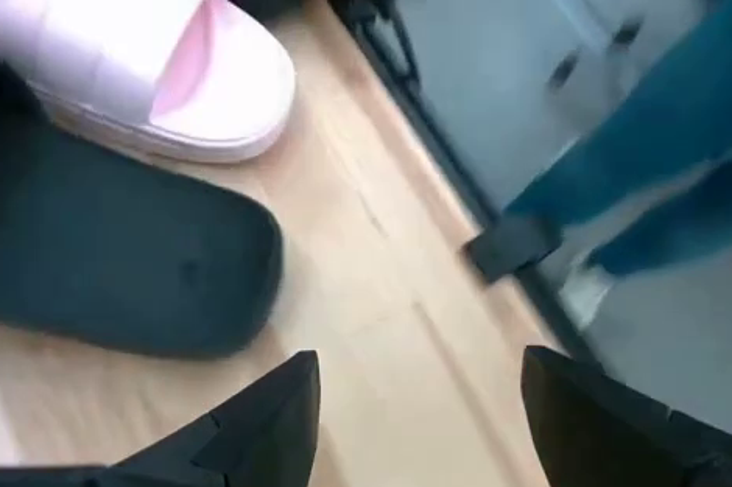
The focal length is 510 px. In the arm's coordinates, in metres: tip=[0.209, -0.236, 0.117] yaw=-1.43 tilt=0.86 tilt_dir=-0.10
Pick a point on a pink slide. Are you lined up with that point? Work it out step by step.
Pink slide: pixel (145, 70)
Where the gripper would land if lowered vertically: (331, 455)
Offset right in the image ≈ -0.095 m
Offset up in the image ≈ 0.142 m
Image right, in the arm's axes = (cos(yaw), sin(yaw)) = (cos(-1.43), sin(-1.43)) = (0.140, -0.990)
Image up, in the arm's axes = (-sin(yaw), cos(yaw)) = (0.990, 0.140)
Move = offset right × image right + offset up × image up = -0.095 × (0.140, -0.990) + 0.142 × (0.990, 0.140) = (0.127, 0.114) m
Target = tip + move = (0.209, -0.236) + (0.127, 0.114) = (0.336, -0.122) m
Length of the move = √(0.127² + 0.114²) = 0.171 m
Lined up (within 0.02 m)? 0.171 ≥ 0.02, so no
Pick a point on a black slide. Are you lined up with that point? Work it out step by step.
Black slide: pixel (67, 257)
Where the gripper would land if lowered vertically: (331, 455)
Offset right in the image ≈ -0.114 m
Offset up in the image ≈ 0.070 m
Image right, in the arm's axes = (cos(yaw), sin(yaw)) = (cos(-1.43), sin(-1.43)) = (0.140, -0.990)
Image up, in the arm's axes = (-sin(yaw), cos(yaw)) = (0.990, 0.140)
Move = offset right × image right + offset up × image up = -0.114 × (0.140, -0.990) + 0.070 × (0.990, 0.140) = (0.053, 0.123) m
Target = tip + move = (0.209, -0.236) + (0.053, 0.123) = (0.262, -0.113) m
Length of the move = √(0.053² + 0.123²) = 0.134 m
Lined up (within 0.02 m)? 0.134 ≥ 0.02, so no
